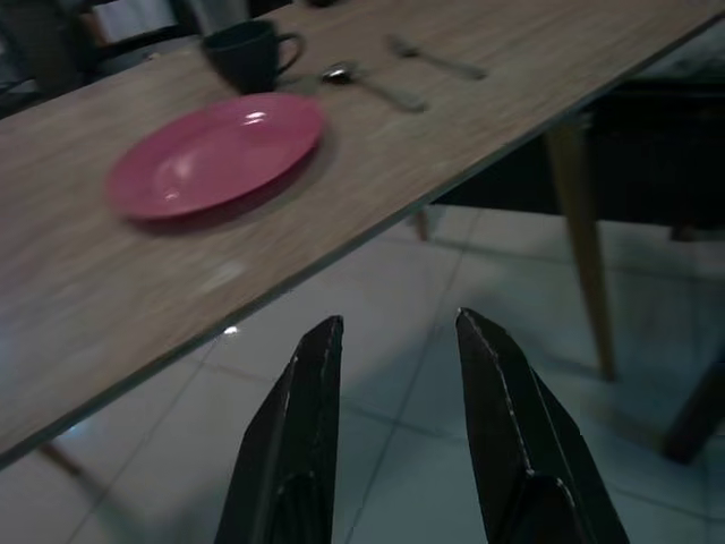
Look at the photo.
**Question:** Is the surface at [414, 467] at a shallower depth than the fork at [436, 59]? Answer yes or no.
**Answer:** No.

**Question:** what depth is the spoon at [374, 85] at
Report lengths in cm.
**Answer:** 49.2

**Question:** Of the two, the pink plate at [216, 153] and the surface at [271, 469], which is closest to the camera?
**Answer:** surface at [271, 469]

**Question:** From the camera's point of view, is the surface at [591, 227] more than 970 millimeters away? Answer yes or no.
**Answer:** No.

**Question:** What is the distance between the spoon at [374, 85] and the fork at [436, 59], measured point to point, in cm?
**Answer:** 7.9

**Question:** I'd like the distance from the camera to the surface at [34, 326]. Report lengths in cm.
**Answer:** 32.1

